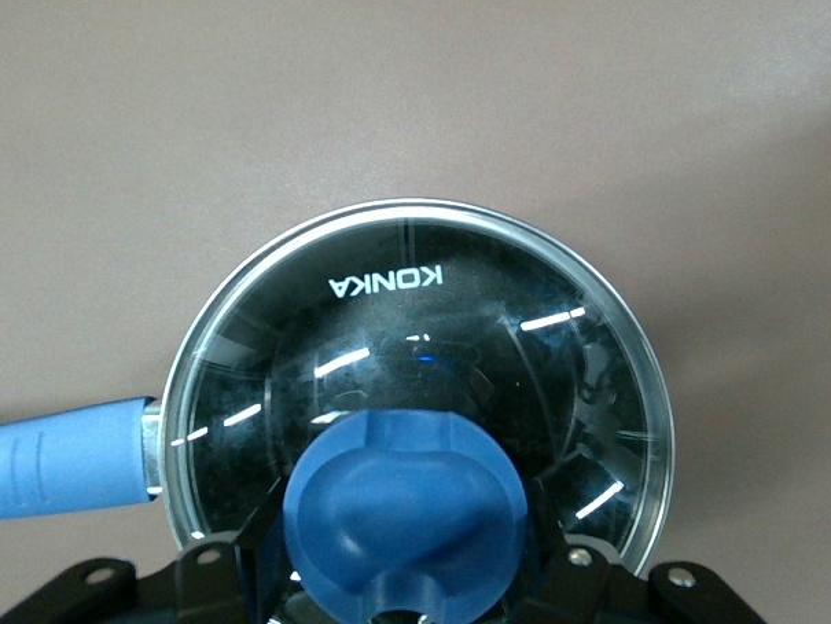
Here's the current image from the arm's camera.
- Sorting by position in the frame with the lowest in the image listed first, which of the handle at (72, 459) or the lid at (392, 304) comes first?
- The handle
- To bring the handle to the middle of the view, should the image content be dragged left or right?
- Right
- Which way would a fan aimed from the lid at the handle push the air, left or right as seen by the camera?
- Left
